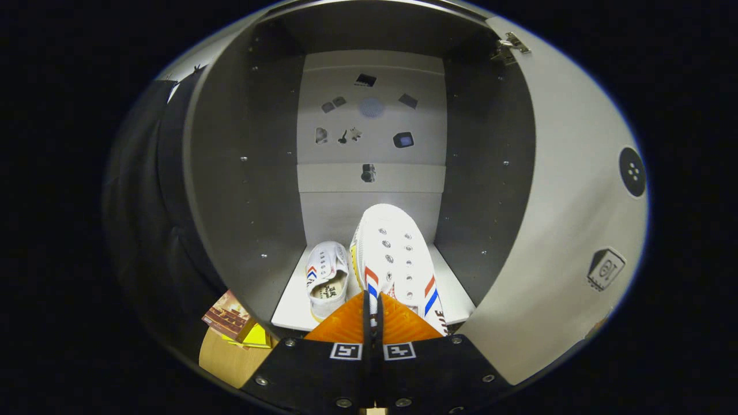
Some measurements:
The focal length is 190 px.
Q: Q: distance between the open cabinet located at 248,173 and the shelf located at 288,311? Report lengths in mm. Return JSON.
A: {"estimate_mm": 245}
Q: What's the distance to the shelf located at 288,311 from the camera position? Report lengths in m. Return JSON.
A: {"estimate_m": 0.242}
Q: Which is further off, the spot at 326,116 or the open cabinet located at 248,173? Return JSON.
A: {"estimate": "spot at 326,116"}
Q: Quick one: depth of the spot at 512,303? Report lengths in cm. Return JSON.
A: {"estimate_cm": 16.4}
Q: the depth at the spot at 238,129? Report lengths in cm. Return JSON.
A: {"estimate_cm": 16.8}
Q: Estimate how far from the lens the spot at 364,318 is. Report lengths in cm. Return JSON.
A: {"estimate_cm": 9.8}
